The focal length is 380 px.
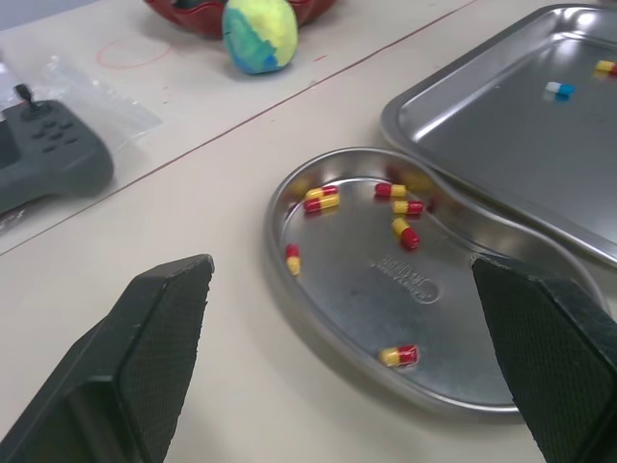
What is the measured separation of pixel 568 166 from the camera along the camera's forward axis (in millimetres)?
250

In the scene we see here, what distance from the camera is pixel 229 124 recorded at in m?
0.303

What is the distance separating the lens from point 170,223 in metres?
0.235

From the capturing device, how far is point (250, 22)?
31.3 centimetres

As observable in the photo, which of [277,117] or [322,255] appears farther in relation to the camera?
[277,117]

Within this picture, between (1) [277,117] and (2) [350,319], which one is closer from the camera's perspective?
(2) [350,319]

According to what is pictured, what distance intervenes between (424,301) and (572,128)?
0.641 ft

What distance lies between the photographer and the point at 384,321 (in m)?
0.184

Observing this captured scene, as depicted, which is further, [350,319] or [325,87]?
[325,87]

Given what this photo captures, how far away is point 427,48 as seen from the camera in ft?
1.208

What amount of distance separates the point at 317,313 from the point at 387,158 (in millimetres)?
118

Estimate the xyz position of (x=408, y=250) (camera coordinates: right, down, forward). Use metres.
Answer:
(0.055, 0.009, 0.213)

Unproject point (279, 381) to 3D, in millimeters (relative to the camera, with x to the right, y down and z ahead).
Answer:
(-14, 64, 164)

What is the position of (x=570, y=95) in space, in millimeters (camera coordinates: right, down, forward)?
(210, -113, 303)

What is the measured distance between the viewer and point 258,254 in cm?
21.2

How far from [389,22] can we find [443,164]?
0.271 m

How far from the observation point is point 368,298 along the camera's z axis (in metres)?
0.194

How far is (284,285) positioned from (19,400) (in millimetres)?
128

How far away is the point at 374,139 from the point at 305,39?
0.197 metres

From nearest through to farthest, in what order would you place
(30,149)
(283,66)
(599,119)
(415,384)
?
1. (415,384)
2. (30,149)
3. (599,119)
4. (283,66)

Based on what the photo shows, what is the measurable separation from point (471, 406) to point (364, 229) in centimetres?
11.3

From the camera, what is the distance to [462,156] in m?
0.263

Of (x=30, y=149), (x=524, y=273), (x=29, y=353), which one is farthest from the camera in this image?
(x=30, y=149)
